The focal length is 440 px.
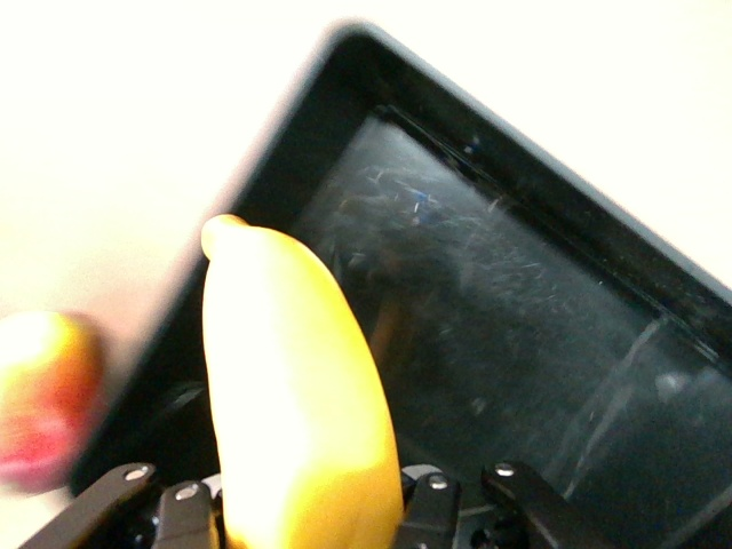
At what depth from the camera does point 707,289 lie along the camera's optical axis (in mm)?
164

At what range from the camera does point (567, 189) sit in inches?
6.53

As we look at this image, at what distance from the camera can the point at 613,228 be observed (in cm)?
17.2

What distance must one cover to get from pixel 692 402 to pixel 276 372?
26.4 cm

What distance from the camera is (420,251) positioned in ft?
0.825

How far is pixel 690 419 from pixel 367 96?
0.258m

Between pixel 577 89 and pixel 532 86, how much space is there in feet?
0.073

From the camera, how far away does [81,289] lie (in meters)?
0.294

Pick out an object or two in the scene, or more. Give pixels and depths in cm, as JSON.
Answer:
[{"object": "banana", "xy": [292, 389], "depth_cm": 9.5}, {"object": "box", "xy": [516, 321], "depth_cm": 25.4}]

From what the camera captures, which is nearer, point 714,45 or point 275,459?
point 275,459

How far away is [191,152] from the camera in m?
0.261

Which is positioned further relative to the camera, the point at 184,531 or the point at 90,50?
the point at 90,50

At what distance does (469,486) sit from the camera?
282 millimetres

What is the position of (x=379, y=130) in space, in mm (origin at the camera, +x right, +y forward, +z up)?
(5, 241, 81)

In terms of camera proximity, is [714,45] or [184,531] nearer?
[184,531]

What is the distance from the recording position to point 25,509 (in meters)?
0.349

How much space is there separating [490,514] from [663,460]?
228 mm

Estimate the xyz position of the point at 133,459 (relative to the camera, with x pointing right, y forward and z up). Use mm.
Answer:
(-130, 242, -99)
